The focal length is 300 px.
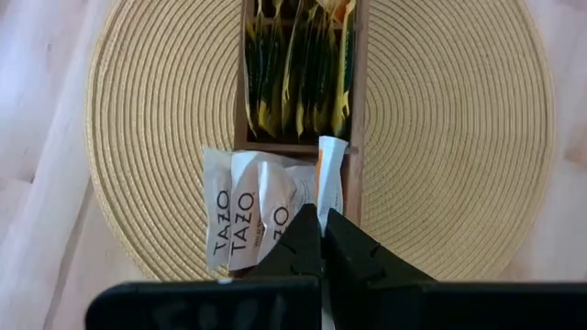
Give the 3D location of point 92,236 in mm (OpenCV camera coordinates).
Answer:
(-153, 52, 221)

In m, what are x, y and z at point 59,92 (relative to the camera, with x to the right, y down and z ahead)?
(-0.178, -0.057, 0.221)

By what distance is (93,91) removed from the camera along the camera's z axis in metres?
0.219

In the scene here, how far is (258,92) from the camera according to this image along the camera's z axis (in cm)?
14.4

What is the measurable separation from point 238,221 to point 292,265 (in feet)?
0.327

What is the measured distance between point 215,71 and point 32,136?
144 mm

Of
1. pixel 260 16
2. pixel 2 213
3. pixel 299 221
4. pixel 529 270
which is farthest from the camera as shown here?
pixel 529 270

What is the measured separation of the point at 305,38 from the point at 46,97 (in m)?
0.207

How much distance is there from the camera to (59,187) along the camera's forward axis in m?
0.220

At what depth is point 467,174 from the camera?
0.775 feet

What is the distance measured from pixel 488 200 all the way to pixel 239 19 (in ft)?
0.795

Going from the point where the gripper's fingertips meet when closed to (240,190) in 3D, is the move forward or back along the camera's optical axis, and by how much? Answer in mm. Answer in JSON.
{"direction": "forward", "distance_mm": 50}

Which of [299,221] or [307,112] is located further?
[307,112]

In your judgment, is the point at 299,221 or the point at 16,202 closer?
the point at 299,221

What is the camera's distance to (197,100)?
225 mm

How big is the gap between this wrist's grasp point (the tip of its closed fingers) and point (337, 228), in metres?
0.024

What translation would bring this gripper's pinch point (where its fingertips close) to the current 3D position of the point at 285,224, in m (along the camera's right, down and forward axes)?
(-0.016, 0.010, 0.046)

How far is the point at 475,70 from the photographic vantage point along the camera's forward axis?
23.7 centimetres

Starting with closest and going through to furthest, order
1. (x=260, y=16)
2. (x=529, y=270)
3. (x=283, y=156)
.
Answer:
(x=260, y=16)
(x=283, y=156)
(x=529, y=270)

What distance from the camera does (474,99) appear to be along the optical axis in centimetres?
23.7

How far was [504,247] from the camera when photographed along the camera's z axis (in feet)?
0.779

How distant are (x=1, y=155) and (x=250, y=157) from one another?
20.2cm

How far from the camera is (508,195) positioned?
0.238m

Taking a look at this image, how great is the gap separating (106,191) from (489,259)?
0.303 metres

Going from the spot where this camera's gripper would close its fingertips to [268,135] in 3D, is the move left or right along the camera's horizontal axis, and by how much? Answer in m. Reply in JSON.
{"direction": "left", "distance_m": 0.025}

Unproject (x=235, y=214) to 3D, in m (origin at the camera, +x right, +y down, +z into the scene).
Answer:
(-0.032, 0.024, 0.158)

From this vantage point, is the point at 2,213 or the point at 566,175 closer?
the point at 2,213
